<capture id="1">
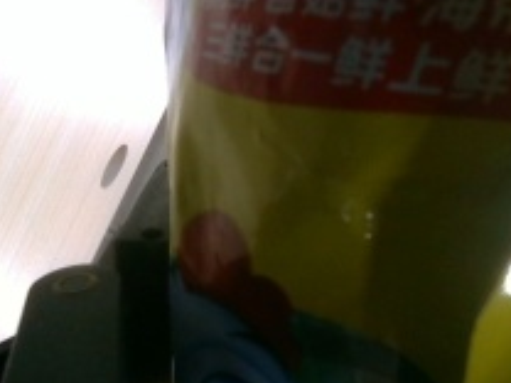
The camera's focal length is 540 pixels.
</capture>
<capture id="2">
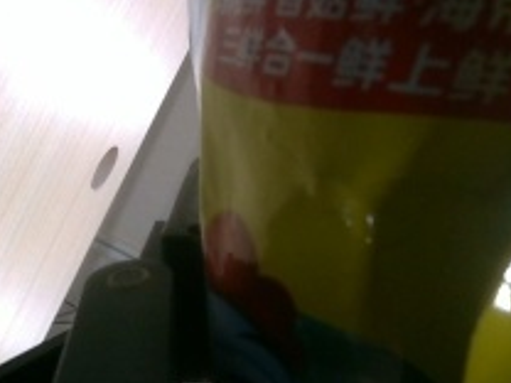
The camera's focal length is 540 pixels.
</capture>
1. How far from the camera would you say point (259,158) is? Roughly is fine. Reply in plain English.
Looks like 6cm.
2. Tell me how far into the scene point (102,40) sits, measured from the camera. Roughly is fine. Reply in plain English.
39cm.
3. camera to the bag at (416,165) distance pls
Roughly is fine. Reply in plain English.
Around 5cm.
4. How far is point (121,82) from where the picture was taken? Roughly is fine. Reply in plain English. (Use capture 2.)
About 47cm.
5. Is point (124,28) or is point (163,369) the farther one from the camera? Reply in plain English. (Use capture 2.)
point (124,28)
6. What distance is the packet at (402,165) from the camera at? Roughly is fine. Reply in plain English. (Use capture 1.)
It's 5cm away.
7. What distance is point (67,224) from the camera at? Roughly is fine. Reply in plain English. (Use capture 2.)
It's about 51cm away.
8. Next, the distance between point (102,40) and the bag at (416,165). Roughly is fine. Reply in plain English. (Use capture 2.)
Estimated: 38cm.
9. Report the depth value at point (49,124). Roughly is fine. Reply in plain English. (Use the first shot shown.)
36cm or so.
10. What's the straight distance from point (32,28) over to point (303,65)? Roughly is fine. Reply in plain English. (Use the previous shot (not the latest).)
About 28cm apart.
